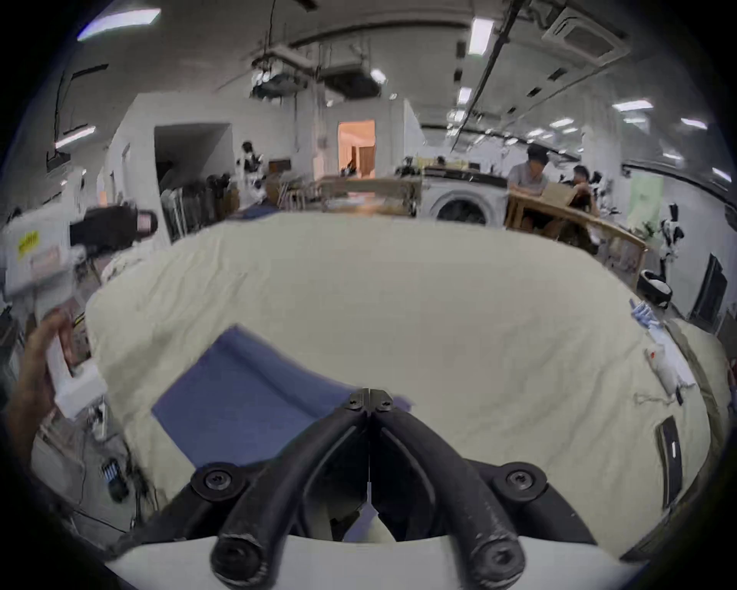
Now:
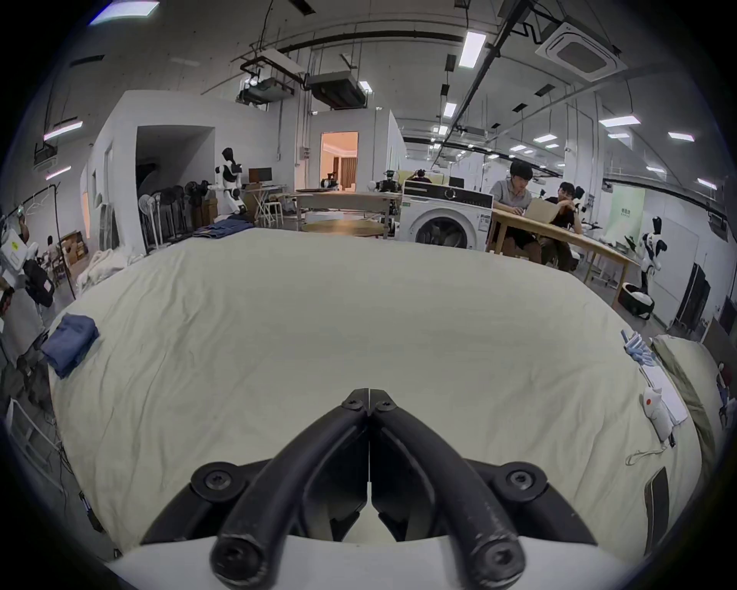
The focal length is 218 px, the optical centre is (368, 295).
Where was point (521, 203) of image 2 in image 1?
[539, 186]
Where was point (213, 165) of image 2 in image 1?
[233, 158]
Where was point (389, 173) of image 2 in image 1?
[408, 159]
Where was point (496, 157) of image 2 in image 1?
[515, 141]
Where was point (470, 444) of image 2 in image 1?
[486, 356]
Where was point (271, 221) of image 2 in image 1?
[294, 209]
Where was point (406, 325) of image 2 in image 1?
[430, 276]
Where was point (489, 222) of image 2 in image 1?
[507, 204]
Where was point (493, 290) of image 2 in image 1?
[506, 257]
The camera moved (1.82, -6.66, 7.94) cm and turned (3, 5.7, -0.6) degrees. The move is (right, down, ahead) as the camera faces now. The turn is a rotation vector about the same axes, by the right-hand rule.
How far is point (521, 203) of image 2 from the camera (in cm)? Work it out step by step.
In image 1: (539, 186)
Lens distortion: too large to triangulate
Depth by eye ≈ 158.8 cm
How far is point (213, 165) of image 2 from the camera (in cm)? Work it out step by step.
In image 1: (233, 158)
Lens distortion: too large to triangulate
Depth by eye ≈ 336.3 cm
